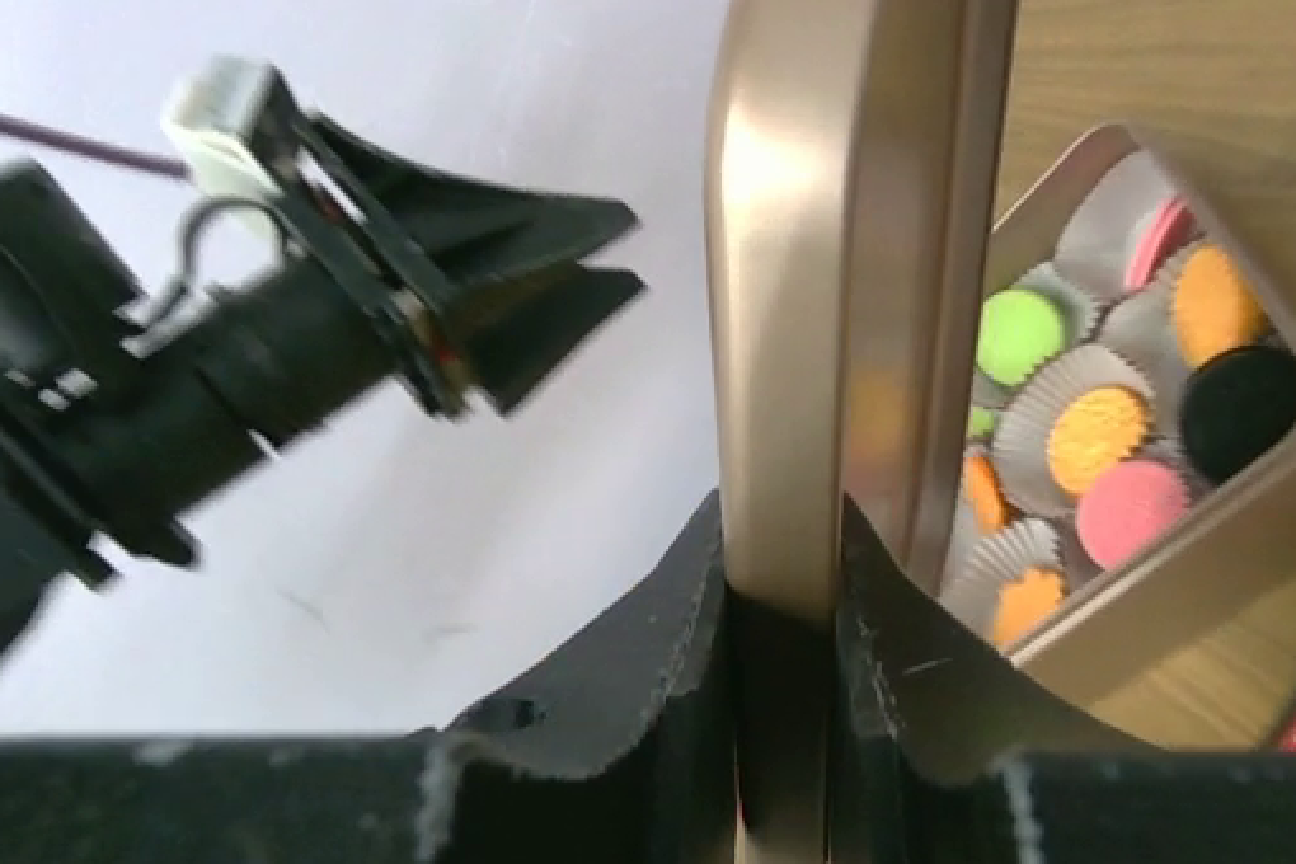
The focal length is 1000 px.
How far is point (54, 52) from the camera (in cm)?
52.1
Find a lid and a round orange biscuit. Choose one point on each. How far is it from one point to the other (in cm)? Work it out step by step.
Lid: at (867, 34), depth ≈ 8.7 cm
Round orange biscuit: at (1101, 428), depth ≈ 42.9 cm
Difference across the image ≈ 13.1 cm
Depth difference = 42.9 - 8.7 = 34.2 cm
Straight-line distance = √(difference across the image² + depth difference²) = √(13.1² + 34.2²) = 36.6 cm
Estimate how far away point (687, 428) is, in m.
0.69
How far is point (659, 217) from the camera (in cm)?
64.7
